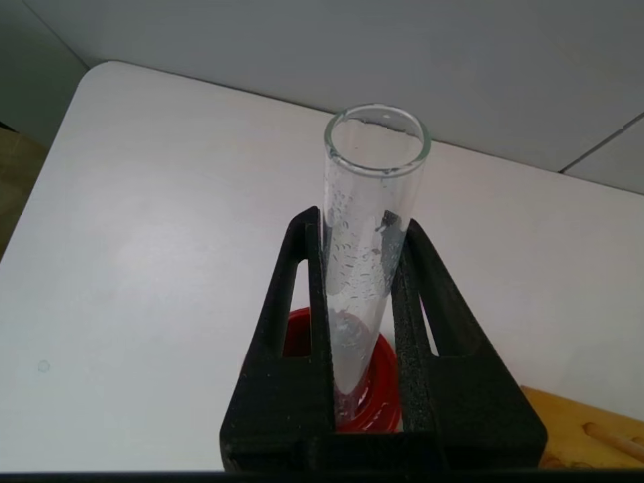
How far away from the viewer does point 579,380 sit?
11.82 inches

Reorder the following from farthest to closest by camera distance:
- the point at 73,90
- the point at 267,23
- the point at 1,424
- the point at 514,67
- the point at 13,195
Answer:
the point at 13,195
the point at 73,90
the point at 1,424
the point at 267,23
the point at 514,67

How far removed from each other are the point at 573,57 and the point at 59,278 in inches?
14.35

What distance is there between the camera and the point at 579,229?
0.321 meters

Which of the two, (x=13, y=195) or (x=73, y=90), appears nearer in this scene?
(x=73, y=90)

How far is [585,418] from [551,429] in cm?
2.4

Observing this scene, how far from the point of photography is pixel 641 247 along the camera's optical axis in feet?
1.040

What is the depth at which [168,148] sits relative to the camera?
0.347m

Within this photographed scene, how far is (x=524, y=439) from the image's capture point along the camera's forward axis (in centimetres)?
6.6

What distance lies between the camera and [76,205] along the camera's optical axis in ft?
1.111

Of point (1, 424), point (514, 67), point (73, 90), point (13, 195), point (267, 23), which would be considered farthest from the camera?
point (13, 195)

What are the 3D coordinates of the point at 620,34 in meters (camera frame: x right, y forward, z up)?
(0.132, 0.190, 0.092)

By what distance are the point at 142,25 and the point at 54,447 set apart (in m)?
0.305

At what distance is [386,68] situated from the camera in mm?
266

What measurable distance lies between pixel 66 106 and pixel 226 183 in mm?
356

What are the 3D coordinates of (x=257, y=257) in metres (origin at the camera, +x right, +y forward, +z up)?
(-0.048, 0.326, -0.012)

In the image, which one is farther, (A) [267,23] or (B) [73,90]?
(B) [73,90]

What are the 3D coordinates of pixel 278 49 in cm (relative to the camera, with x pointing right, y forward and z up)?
(-2.8, 28.0, 12.5)

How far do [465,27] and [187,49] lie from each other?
0.657 ft

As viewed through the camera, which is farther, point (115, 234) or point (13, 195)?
point (13, 195)

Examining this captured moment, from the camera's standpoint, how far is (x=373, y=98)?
1.005 ft

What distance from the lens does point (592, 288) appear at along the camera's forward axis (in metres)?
0.312

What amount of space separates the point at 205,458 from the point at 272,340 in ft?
0.846
